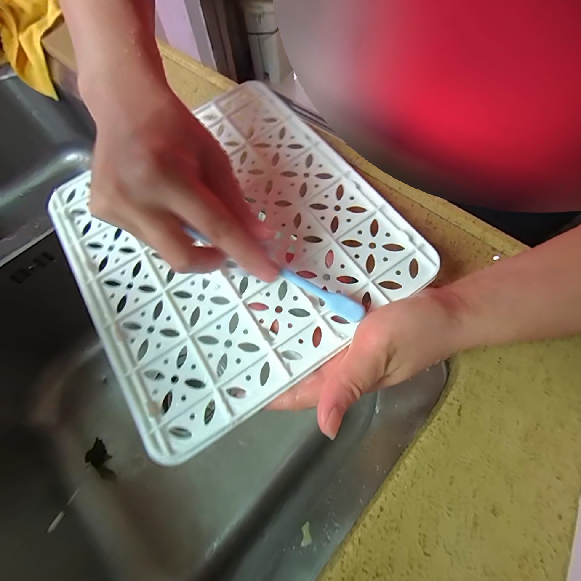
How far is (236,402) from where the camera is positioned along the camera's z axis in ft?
0.576

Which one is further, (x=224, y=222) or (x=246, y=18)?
(x=246, y=18)

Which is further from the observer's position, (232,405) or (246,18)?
(246,18)

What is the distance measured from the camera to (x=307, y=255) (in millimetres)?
209

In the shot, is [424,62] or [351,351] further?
[424,62]

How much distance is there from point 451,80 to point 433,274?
0.307 meters

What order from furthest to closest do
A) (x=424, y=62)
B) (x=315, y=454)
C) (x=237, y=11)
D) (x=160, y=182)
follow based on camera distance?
1. (x=237, y=11)
2. (x=424, y=62)
3. (x=315, y=454)
4. (x=160, y=182)

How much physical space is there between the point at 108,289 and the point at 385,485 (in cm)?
22.1

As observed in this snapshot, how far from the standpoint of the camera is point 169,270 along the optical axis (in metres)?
0.217

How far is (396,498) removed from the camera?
16.6 centimetres

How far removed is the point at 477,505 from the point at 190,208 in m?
0.219

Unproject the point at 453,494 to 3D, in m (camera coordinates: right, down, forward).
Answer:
(0.091, 0.113, 0.165)

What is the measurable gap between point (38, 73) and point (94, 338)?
38.6 centimetres

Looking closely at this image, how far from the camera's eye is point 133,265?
0.722 ft

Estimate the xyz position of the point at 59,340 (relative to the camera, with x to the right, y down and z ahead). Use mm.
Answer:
(-285, 62, 367)

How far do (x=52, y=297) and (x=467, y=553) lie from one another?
0.435 m

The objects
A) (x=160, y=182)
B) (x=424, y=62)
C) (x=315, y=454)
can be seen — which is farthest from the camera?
(x=424, y=62)

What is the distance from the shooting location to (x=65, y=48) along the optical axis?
1.312ft

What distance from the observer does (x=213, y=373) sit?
18.4 cm

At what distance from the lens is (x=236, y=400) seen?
17.6cm

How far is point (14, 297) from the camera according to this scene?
0.315 m

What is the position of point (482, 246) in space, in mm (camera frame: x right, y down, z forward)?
(150, -34, 232)

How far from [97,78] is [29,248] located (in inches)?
8.82
